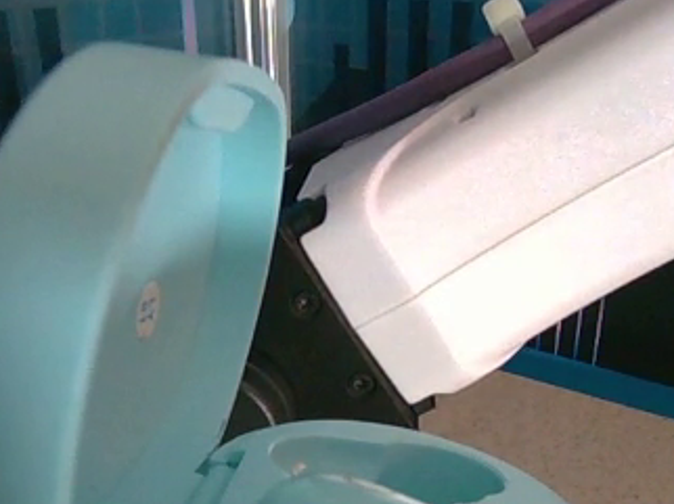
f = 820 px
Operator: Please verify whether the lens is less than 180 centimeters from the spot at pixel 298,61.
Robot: yes
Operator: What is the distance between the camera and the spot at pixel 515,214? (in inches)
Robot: 6.7 inches or so.
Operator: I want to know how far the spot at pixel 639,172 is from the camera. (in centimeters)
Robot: Estimated at 16.5 centimeters.
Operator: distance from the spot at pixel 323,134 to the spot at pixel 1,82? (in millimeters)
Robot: My estimate is 497 millimeters.
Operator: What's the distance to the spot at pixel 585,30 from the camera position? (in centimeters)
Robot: It's about 17.1 centimeters away.
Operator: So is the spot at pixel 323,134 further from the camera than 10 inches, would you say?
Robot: no
